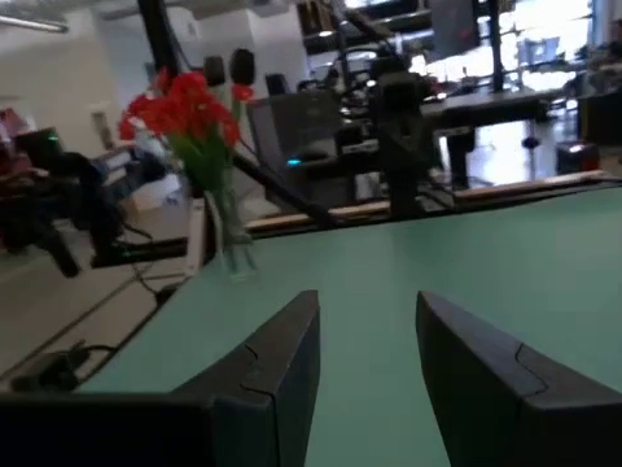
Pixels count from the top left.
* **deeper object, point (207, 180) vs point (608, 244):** point (207, 180)
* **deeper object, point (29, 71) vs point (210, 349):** point (29, 71)
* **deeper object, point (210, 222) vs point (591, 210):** point (210, 222)
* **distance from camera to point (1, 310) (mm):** 2844
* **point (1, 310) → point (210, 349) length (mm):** 3071
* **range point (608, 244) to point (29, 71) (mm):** 5900
